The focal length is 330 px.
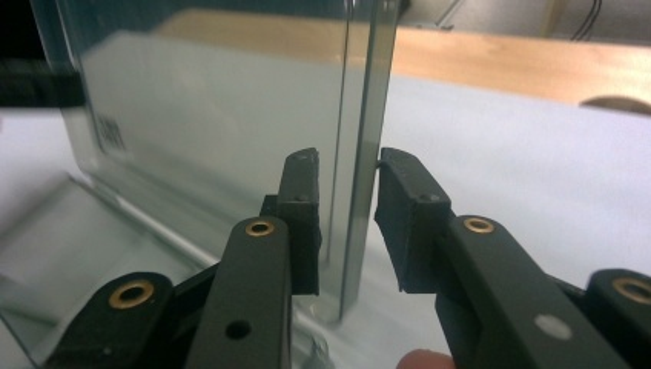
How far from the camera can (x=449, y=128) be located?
21.1 centimetres

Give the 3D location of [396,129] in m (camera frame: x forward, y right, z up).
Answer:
(0.221, 0.048, 0.036)

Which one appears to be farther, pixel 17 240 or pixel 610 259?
pixel 17 240

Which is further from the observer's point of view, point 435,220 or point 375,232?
point 375,232

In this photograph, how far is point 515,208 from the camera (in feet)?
0.552

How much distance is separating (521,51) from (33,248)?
0.371 metres

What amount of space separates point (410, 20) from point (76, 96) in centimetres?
173.1

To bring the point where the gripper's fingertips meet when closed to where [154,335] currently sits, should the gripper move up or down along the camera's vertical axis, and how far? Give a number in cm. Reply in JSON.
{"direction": "down", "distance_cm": 1.7}

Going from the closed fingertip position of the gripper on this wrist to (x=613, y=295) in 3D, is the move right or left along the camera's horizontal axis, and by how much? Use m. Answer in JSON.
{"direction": "right", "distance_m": 0.039}

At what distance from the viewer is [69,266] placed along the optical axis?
176 millimetres

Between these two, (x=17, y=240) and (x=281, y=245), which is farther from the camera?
(x=17, y=240)

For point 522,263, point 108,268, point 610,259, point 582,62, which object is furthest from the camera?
point 582,62

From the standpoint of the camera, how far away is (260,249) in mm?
65

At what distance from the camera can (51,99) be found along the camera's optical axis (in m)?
0.180

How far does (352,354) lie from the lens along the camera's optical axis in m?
0.144

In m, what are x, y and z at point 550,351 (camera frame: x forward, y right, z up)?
(0.043, 0.029, -0.021)

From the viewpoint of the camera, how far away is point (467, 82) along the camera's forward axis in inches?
10.50

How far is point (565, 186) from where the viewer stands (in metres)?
0.169

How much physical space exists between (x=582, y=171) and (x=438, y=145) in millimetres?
74

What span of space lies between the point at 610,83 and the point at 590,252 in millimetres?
154

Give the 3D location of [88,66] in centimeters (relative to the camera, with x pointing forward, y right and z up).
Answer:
(20.2, -14.5, 7.2)

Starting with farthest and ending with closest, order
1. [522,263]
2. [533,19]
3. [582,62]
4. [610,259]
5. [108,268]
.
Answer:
[533,19] → [582,62] → [108,268] → [610,259] → [522,263]

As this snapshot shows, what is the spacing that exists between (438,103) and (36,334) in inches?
9.77

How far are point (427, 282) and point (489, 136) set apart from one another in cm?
15.0

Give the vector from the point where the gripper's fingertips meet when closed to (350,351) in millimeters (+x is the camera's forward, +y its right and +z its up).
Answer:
(33, 2, -66)

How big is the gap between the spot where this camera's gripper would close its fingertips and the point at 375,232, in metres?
0.072

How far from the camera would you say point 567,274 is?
14.4 cm
